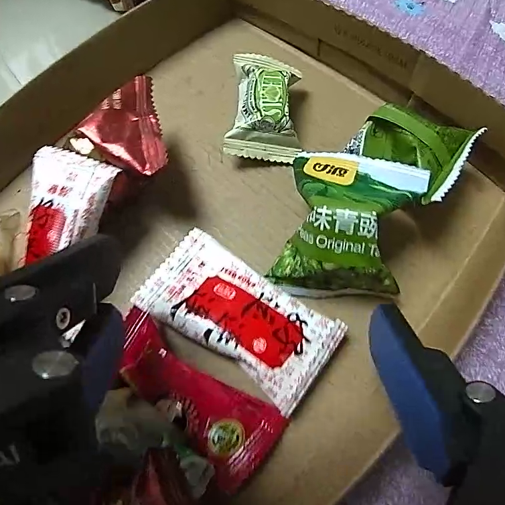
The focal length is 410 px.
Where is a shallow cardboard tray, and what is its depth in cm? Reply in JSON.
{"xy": [446, 253], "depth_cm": 15.9}
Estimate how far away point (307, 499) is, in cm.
10.2
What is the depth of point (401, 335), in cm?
9.1
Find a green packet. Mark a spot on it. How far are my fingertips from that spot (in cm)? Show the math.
Where the fingertips would meet: at (249, 312), depth ≈ 12.9 cm
Green packet: at (335, 256), depth ≈ 13.3 cm
Forward = object depth - fingertip depth = 13.3 - 12.9 = 0.4 cm
Right of the fingertips ≈ 2.8 cm
Down from the fingertips ≈ -1.8 cm
Total distance = √(forward² + right² + down²) = √(0.4² + 2.8² + (-1.8)²) = 3.4 cm
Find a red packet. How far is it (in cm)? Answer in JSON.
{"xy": [230, 428], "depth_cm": 12.1}
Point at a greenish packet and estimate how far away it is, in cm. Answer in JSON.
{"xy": [264, 132], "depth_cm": 17.5}
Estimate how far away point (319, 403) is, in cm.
13.5
